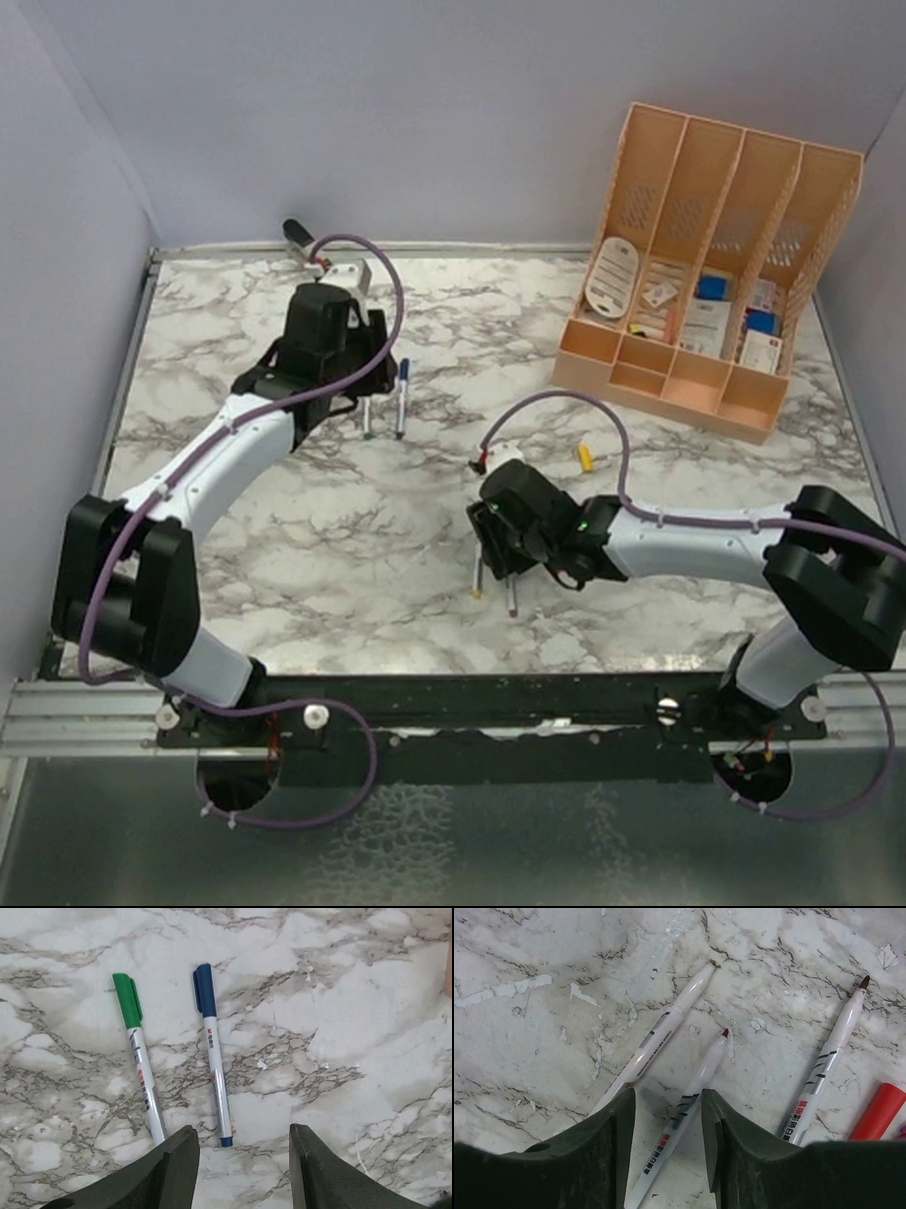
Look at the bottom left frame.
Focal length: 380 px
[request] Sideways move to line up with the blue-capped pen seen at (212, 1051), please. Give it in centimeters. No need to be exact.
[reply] left: 3
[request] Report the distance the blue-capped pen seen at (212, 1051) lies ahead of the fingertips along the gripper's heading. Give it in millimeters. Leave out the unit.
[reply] 126
